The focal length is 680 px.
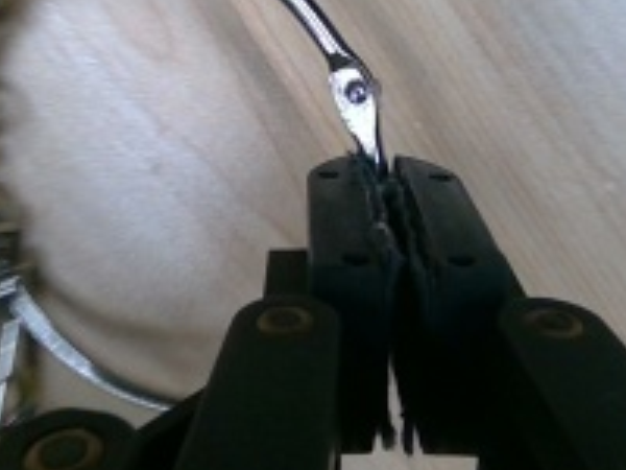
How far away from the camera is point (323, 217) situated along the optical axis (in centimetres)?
8.8

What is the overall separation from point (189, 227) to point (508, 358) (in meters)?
0.09

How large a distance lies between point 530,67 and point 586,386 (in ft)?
0.29

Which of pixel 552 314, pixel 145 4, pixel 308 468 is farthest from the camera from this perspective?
pixel 145 4

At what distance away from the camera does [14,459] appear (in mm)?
58

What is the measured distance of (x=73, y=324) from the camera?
0.501ft

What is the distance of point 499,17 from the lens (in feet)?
0.43

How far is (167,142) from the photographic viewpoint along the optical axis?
0.456ft

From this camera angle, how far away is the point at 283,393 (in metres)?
0.06

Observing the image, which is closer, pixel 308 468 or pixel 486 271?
pixel 308 468

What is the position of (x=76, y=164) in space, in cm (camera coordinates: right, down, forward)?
(-4.9, -1.5, 14.0)

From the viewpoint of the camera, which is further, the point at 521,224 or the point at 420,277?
the point at 521,224

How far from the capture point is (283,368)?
0.07 meters

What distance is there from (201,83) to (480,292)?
0.08 metres

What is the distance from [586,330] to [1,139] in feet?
0.39

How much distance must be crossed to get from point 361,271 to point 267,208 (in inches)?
2.66

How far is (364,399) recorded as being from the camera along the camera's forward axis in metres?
0.08

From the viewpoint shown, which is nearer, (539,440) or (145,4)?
(539,440)

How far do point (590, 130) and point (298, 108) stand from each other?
6.0cm

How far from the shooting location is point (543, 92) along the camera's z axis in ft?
0.45

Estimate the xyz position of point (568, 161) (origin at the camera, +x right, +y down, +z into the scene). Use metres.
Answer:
(0.053, -0.015, 0.140)

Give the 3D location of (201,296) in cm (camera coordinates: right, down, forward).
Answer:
(-2.4, 1.3, 15.0)

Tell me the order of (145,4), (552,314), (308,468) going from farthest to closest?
(145,4)
(552,314)
(308,468)
